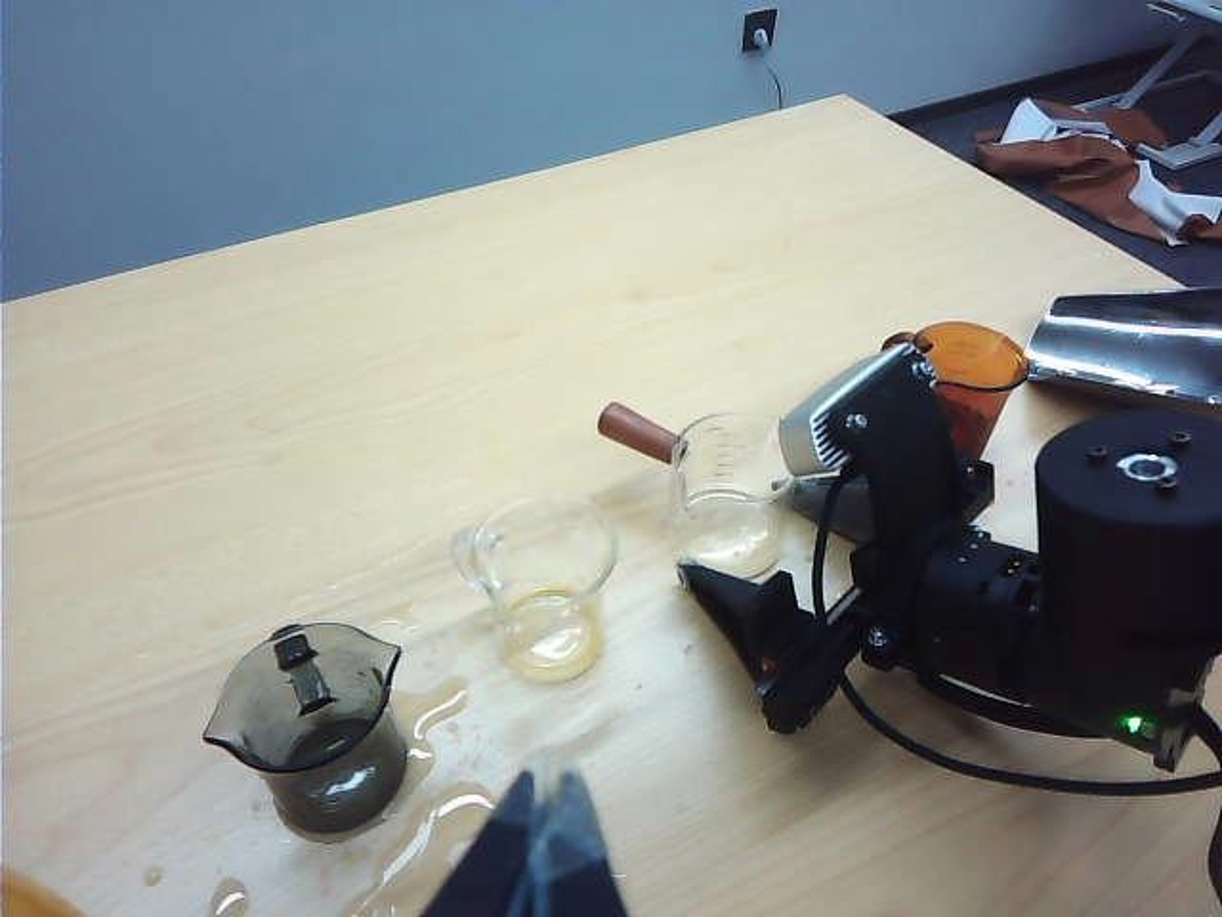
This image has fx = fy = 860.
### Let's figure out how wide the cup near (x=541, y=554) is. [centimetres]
6.6 cm.

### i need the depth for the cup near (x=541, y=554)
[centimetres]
43.1 cm.

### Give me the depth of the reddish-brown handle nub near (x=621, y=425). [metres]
0.435 m.

